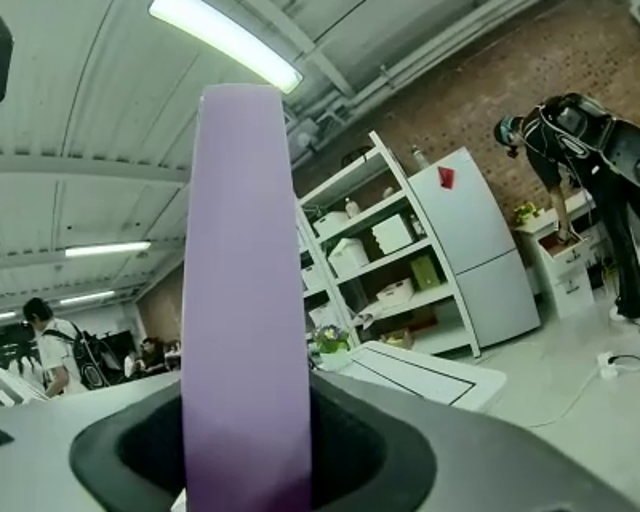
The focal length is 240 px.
real distance point x=303, y=157 to point x=37, y=178 ... 2.86 meters
point x=37, y=178 depth value ... 1.10 meters
spatial distance point x=101, y=50 to point x=124, y=287 ... 4.85 meters
point x=421, y=362 vs point x=343, y=128 nearer camera ... Point x=421, y=362
point x=303, y=157 camera depth ... 2.93 meters
point x=101, y=50 vs point x=312, y=306 nearer ... Point x=101, y=50
